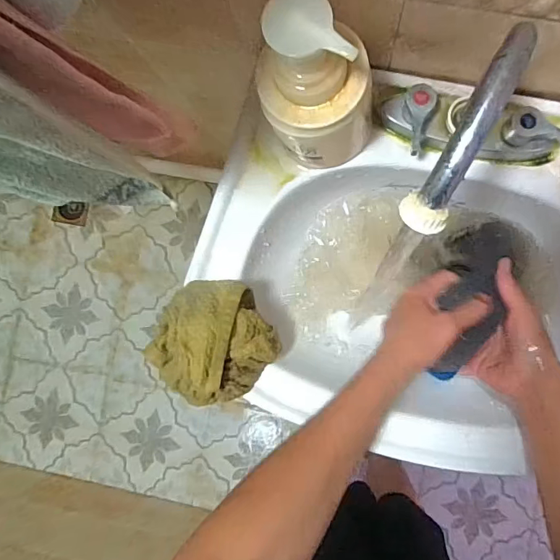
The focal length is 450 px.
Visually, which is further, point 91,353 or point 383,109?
point 91,353

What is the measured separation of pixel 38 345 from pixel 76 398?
187 mm

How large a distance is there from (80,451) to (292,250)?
107.0 centimetres

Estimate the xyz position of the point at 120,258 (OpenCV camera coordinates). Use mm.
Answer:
(-427, -60, 1269)

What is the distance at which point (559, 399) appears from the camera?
0.39 metres

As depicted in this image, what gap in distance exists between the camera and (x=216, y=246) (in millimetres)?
498

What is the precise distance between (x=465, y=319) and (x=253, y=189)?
0.842ft

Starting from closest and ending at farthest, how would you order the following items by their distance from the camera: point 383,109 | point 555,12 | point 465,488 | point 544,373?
point 555,12, point 544,373, point 383,109, point 465,488

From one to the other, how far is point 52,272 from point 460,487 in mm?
1248

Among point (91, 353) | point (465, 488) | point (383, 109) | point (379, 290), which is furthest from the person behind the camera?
point (91, 353)

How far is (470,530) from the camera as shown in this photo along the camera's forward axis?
3.755 ft

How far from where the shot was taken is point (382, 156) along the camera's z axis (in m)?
0.48

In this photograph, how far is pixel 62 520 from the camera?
114.3cm

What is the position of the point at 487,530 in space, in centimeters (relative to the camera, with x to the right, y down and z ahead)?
(53.3, 63.7, 113.6)

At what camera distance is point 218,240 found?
498 millimetres

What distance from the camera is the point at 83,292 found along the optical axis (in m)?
1.33

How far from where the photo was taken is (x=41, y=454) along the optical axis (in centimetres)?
132.9

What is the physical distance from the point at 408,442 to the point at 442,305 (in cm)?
13.9

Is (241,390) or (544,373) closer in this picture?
(544,373)

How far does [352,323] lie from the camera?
21.76 inches

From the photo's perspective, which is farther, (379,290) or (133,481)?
(133,481)

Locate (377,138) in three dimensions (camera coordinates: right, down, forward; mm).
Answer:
(105, -151, 468)

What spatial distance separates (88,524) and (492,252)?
112.8 centimetres
